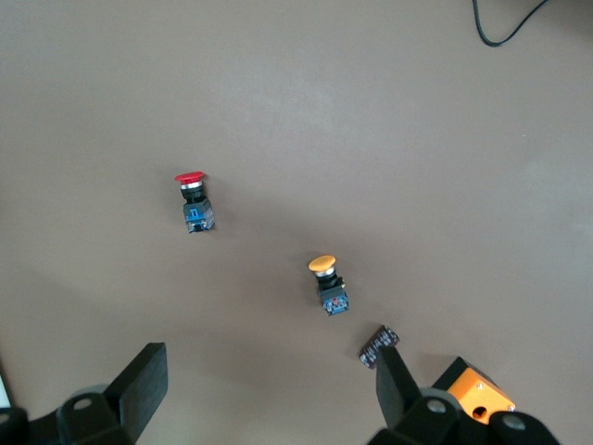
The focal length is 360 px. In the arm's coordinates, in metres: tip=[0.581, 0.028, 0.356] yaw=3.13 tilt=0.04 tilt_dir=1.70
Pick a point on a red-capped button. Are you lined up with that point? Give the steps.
Red-capped button: at (188, 178)
Where the gripper would land: (287, 226)
Offset right in the picture: about -0.127 m
Offset up in the picture: about 0.072 m
Picture right, in the arm's axes = (cos(yaw), sin(yaw)) = (cos(3.13), sin(3.13)) = (-1.000, 0.012)
Picture up, in the arm's axes = (-sin(yaw), cos(yaw)) = (-0.012, -1.000)
Move = offset right * picture right + offset up * picture up = -0.127 * (-1.000, 0.012) + 0.072 * (-0.012, -1.000) = (0.126, -0.074) m
Target = tip + move = (0.581, 0.028) + (0.126, -0.074) = (0.707, -0.046) m
Length of the move = sqrt(0.126^2 + (-0.074)^2) = 0.146 m
Lined up (within 0.02 m)? 0.146 >= 0.02, so no
